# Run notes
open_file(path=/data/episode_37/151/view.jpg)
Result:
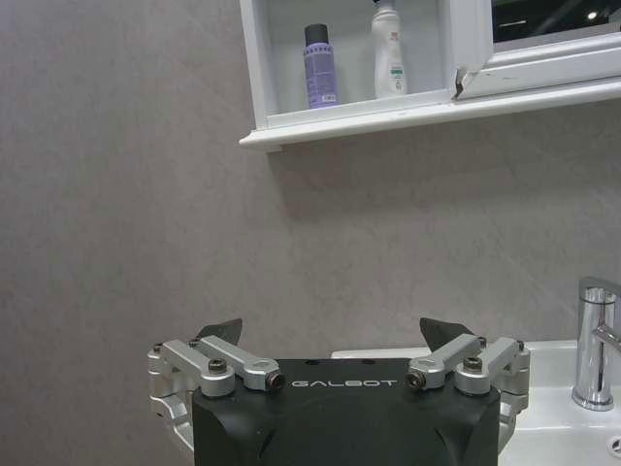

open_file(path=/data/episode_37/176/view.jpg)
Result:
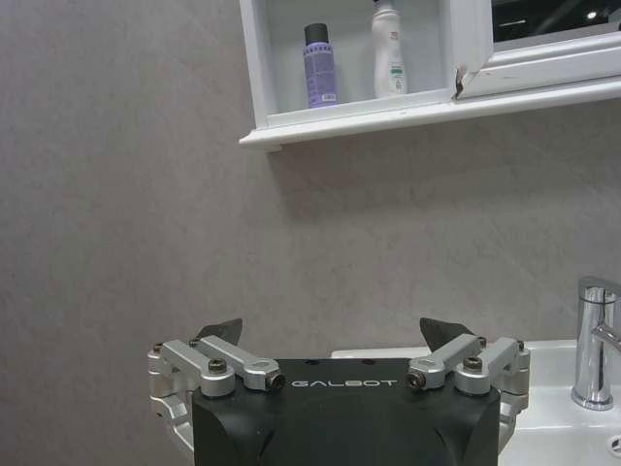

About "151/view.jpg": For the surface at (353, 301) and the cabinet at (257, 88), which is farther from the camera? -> surface at (353, 301)
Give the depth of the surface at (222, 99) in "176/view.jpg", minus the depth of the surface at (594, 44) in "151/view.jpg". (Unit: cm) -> 19.1
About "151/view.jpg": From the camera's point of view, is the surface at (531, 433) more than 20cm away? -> Yes.
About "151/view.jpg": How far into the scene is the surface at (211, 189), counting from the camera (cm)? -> 65.9
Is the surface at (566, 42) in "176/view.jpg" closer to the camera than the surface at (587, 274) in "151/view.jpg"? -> Yes.
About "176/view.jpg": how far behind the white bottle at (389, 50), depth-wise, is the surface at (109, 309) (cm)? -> 18.1
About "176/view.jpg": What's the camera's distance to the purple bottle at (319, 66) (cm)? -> 56.1
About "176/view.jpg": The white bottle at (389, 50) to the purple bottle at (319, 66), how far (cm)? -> 10.8
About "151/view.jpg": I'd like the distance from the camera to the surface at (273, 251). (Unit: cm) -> 66.5
